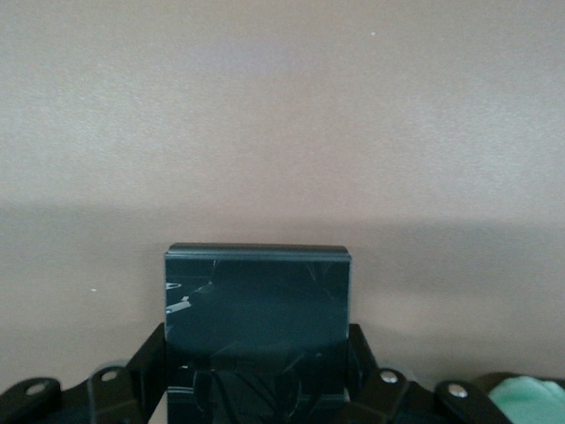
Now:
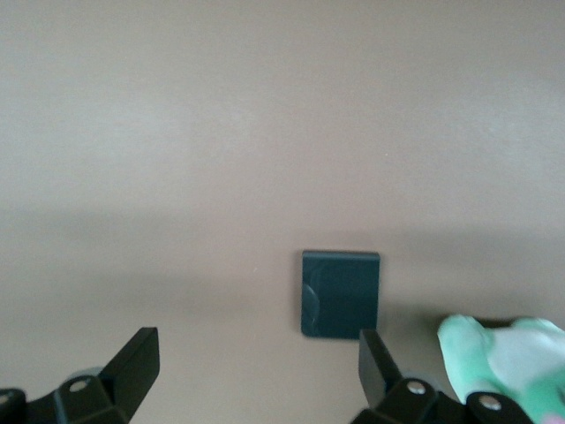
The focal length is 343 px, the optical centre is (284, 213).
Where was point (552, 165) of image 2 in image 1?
out of view
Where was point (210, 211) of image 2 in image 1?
out of view
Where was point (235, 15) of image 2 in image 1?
out of view
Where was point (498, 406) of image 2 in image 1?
on the gripper
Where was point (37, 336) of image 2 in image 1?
out of view
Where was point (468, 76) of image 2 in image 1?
out of view
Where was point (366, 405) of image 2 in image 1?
on the gripper
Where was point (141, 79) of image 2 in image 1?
out of view
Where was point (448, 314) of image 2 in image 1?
[497, 376]
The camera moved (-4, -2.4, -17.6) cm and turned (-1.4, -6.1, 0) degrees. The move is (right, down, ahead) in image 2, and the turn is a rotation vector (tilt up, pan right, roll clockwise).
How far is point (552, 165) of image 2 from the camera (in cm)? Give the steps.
In image 1: out of view, so can't triangulate
Depth by eye ~ 30.2 cm
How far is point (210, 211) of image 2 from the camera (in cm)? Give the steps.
In image 1: out of view, so can't triangulate
Depth by eye ~ 33.6 cm
